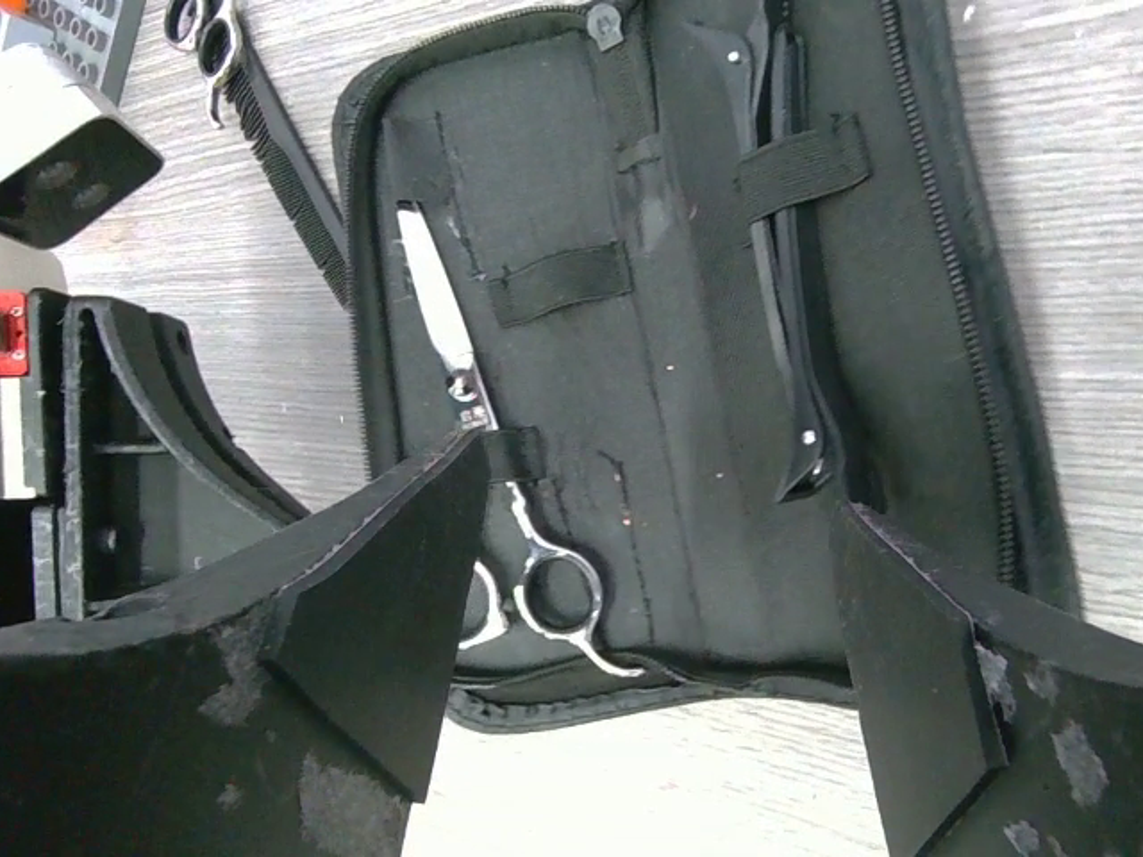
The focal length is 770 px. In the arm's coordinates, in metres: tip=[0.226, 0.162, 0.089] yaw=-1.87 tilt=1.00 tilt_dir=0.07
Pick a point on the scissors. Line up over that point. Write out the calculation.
Scissors: at (427, 272)
Where the gripper would land: (779, 496)
Gap right in the picture ≈ -0.121 m
Gap up in the picture ≈ 0.073 m
Picture right, in the arm's axes = (cos(yaw), sin(yaw)) = (cos(-1.87), sin(-1.87)) = (-0.295, -0.956)
Picture up, in the arm's axes = (-sin(yaw), cos(yaw)) = (0.956, -0.295)
Move = gap right * picture right + gap up * picture up = -0.121 * (-0.295, -0.956) + 0.073 * (0.956, -0.295) = (0.105, 0.094) m
New position = tip + move = (0.226, 0.162) + (0.105, 0.094) = (0.331, 0.256) m
Distance to move = sqrt(0.105^2 + 0.094^2) = 0.141 m
Lined up before moving (within 0.02 m)? 0.141 >= 0.02, so no
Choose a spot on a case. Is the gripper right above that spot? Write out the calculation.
Case: at (554, 124)
Where the gripper would land: (779, 496)
Gap right in the picture ≈ -0.071 m
Gap up in the picture ≈ 0.115 m
Picture right, in the arm's axes = (cos(yaw), sin(yaw)) = (cos(-1.87), sin(-1.87)) = (-0.295, -0.956)
Picture up, in the arm's axes = (-sin(yaw), cos(yaw)) = (0.956, -0.295)
Move = gap right * picture right + gap up * picture up = -0.071 * (-0.295, -0.956) + 0.115 * (0.956, -0.295) = (0.131, 0.034) m
New position = tip + move = (0.226, 0.162) + (0.131, 0.034) = (0.357, 0.196) m
Distance to move = sqrt(0.131^2 + 0.034^2) = 0.135 m
Lined up (within 0.02 m)? 0.135 >= 0.02, so no
